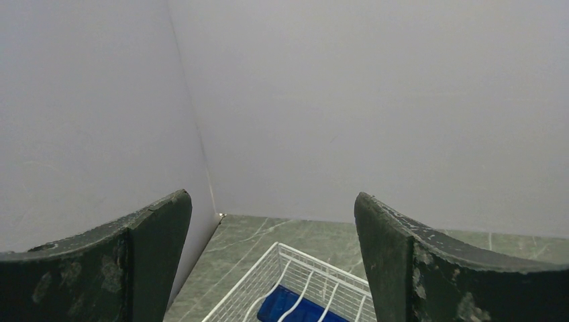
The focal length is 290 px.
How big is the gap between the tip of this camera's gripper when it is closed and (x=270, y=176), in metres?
0.555

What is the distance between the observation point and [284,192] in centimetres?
71.4

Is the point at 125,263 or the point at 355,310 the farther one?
the point at 355,310

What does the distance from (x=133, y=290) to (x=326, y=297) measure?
0.370 m

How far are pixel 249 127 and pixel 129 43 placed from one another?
28.4 cm

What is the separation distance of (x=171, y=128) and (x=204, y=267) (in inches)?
11.90

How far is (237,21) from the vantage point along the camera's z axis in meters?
0.563

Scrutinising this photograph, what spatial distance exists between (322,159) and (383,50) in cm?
25.3

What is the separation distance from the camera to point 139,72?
0.496m

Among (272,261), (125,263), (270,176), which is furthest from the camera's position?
(270,176)

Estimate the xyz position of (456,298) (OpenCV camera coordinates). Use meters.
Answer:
(0.038, 0.030, 0.064)

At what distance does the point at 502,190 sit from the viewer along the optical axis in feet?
1.945

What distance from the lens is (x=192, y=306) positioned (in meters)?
0.534

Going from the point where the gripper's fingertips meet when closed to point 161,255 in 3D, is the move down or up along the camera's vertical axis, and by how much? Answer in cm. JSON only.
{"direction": "down", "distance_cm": 1.8}

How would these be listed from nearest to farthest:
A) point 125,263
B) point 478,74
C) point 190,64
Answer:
point 125,263 < point 478,74 < point 190,64

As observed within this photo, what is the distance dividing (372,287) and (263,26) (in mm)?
543

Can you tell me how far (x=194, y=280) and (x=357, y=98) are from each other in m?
0.495

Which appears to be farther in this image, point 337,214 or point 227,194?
point 227,194

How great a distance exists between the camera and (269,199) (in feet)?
2.407

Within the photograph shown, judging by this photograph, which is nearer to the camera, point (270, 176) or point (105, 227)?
point (105, 227)

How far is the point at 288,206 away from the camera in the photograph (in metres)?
0.730

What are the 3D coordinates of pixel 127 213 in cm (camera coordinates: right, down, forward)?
(-25.6, 8.3, 47.0)

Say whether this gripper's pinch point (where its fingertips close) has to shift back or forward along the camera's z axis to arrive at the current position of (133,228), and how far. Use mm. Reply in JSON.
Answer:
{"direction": "back", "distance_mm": 57}

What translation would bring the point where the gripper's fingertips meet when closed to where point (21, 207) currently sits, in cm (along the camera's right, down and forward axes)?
(-28.4, 3.2, 16.7)

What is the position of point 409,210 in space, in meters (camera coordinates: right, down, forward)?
(0.288, 0.109, 0.660)

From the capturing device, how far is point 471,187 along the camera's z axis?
1.984ft

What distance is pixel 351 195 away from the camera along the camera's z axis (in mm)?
676
